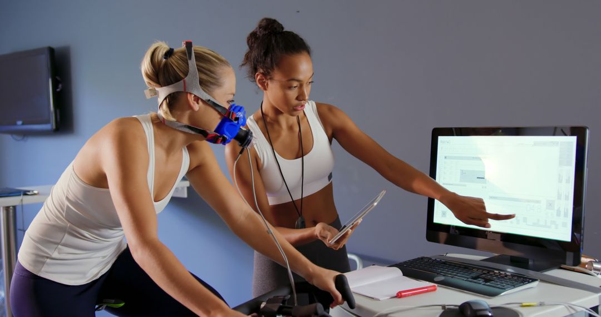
[INFO] breadth of the computer monitor: 1.7 feet
[INFO] closest to lens, the black cord at pixel [280, 167] or the black keyboard at pixel [464, 277]: the black keyboard
[INFO] the open notebook at pixel [382, 282] depth value: 7.5 feet
